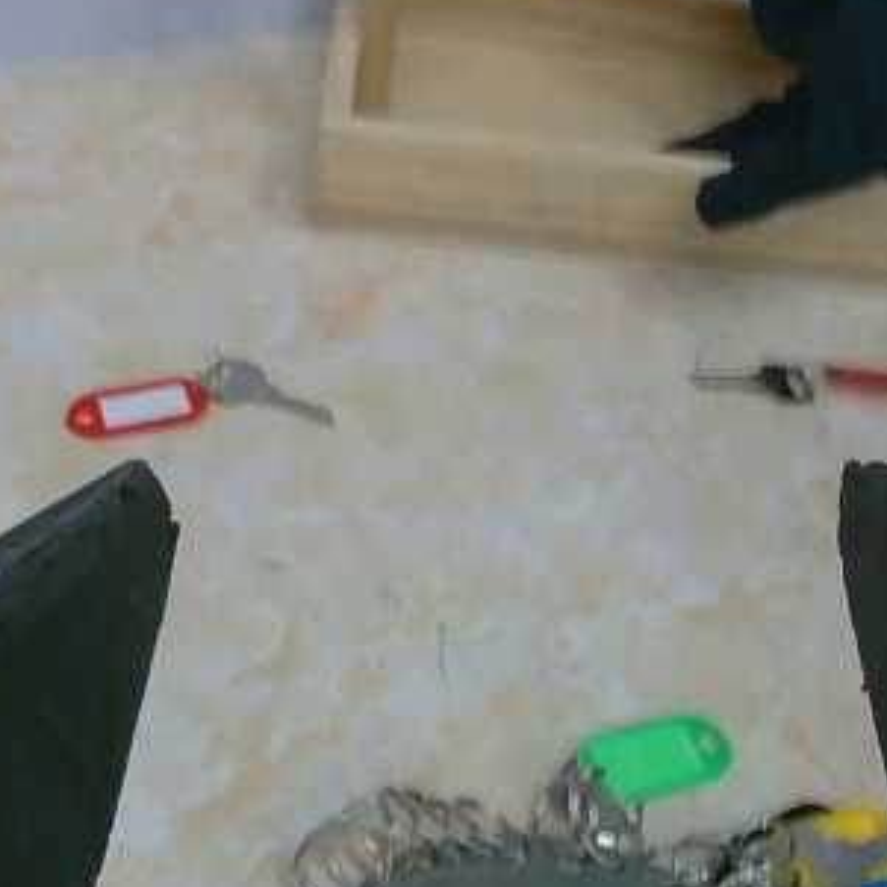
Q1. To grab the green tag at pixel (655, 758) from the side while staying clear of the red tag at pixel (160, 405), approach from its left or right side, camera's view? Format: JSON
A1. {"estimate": "right"}

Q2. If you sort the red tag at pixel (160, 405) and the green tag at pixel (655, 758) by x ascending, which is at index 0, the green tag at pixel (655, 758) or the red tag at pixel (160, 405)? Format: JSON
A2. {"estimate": "the red tag"}

